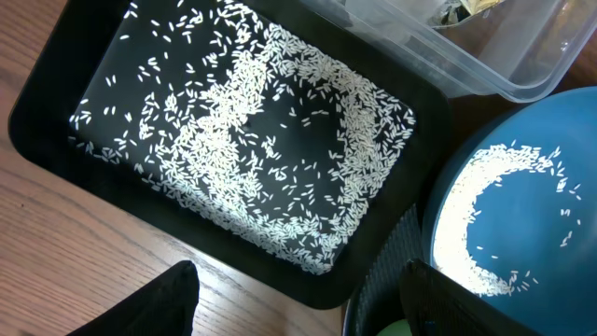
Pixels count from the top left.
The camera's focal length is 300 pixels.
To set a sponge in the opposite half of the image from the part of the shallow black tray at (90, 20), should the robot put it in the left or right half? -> Right.
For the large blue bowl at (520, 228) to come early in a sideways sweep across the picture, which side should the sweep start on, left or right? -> Right.
